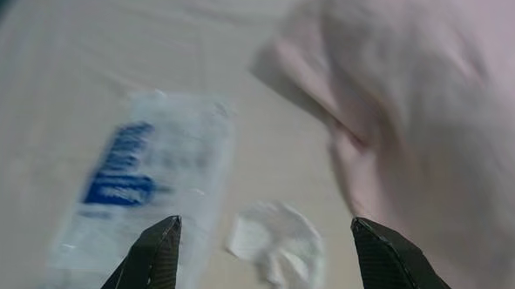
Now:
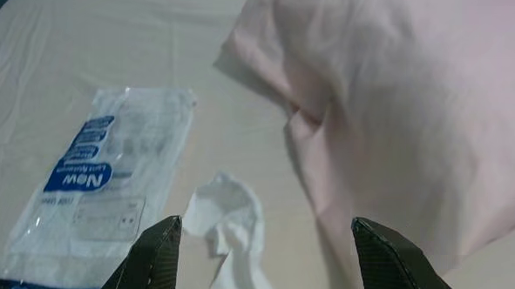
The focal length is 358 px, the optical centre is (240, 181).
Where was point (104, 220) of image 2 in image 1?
hidden
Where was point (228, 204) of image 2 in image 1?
[280, 230]
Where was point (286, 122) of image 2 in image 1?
[330, 140]
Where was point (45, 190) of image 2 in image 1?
[84, 202]
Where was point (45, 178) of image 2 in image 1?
[83, 189]
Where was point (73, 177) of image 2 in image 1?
[112, 189]
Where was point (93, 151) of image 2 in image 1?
[132, 161]
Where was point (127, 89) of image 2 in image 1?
[161, 94]
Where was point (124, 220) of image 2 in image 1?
hidden
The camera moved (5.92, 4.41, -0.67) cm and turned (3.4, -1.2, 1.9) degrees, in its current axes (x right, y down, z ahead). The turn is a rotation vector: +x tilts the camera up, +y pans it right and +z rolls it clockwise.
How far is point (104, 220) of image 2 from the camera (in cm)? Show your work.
Match in image 1: hidden, so can't triangulate
Estimated depth ~ 37.5 cm
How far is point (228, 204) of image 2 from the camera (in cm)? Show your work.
Match in image 1: (280, 230)
Lens distortion: small
Corrected for the turn = (280, 230) rotated by (-3.4, 1.2, -1.9) degrees = (290, 250)
Disparity in x = 290 - 228 = 62 px
Pixels from centre = 290 - 240 = 50 px
Depth = (focal length * move right - pixels from centre * move ahead) / disparity = (358 * 5.92 - 50 * (-0.67)) / 62 = (2119.36 - (-33.5)) / 62 = 2152.86 / 62 = 34.7 cm
